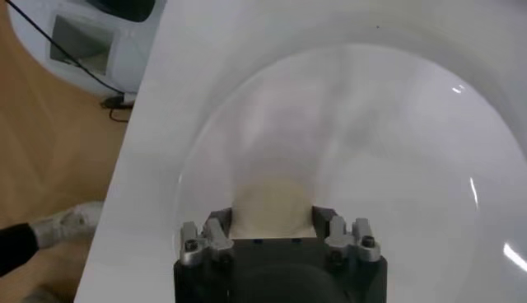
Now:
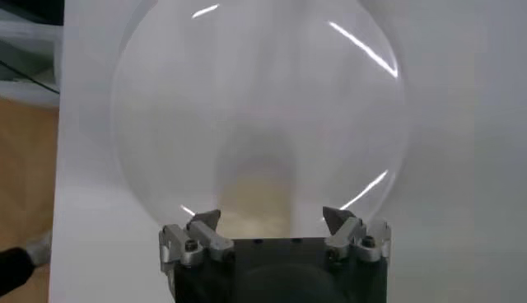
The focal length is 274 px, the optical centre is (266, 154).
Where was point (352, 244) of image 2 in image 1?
on the gripper
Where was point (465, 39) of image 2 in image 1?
out of view
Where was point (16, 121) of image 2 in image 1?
[57, 97]
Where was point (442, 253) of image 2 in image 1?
out of view
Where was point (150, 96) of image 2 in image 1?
[225, 170]
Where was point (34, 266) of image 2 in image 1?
[38, 248]
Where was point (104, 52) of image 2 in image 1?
[184, 103]
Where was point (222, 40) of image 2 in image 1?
[323, 122]
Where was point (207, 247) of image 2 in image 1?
on the gripper
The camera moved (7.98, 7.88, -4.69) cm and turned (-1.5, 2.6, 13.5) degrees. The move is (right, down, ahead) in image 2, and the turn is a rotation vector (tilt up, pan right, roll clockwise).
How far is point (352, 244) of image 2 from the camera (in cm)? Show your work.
Same point in image 1: it moves with the camera, so can't triangulate
Estimated depth ~ 16.0 cm
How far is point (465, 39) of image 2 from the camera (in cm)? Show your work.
Same point in image 1: out of view, so can't triangulate
Estimated depth ~ 32.5 cm
